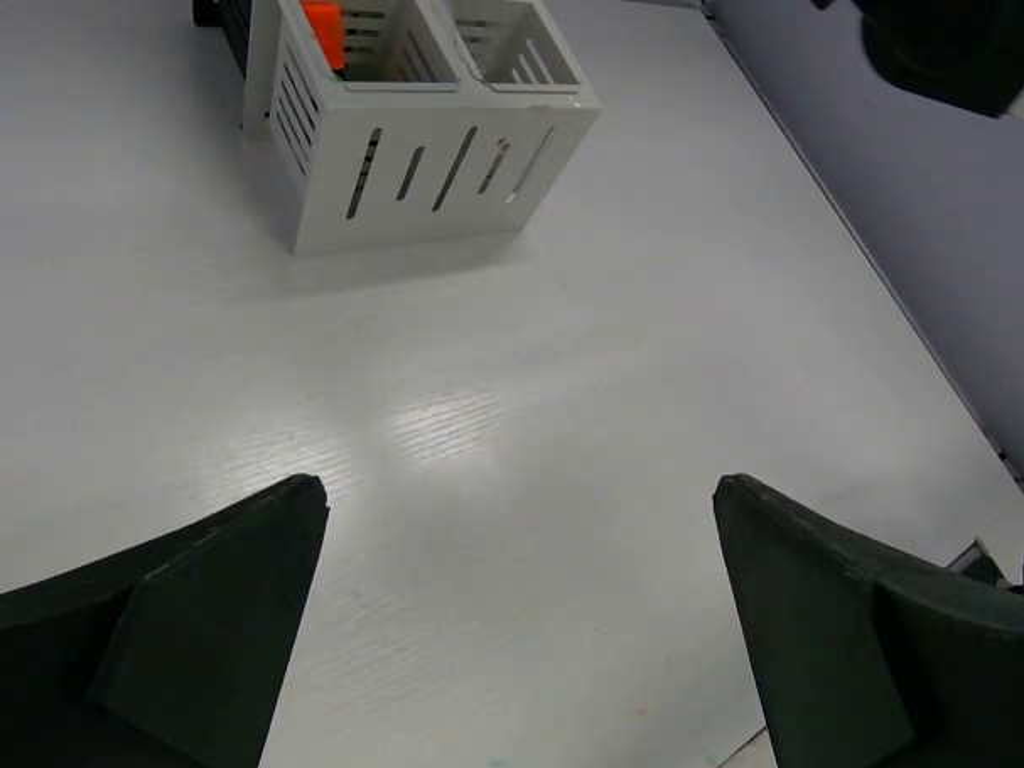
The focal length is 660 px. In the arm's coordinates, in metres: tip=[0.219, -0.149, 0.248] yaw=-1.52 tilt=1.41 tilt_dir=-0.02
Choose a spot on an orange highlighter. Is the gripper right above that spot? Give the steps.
Orange highlighter: at (331, 32)
Going straight down, the gripper lands at: (339, 651)
Error right in the image: about -0.071 m
Error up in the image: about 0.315 m
Image right, in the arm's axes = (cos(yaw), sin(yaw)) = (cos(-1.52), sin(-1.52)) = (0.051, -0.999)
Image up, in the arm's axes = (-sin(yaw), cos(yaw)) = (0.999, 0.051)
Move = error right * image right + error up * image up = -0.071 * (0.051, -0.999) + 0.315 * (0.999, 0.051) = (0.311, 0.087) m
Goal = tip + move = (0.219, -0.149) + (0.311, 0.087) = (0.530, -0.062) m
Distance to move = sqrt(0.311^2 + 0.087^2) = 0.323 m
Lined up (within 0.02 m)? 0.323 >= 0.02, so no
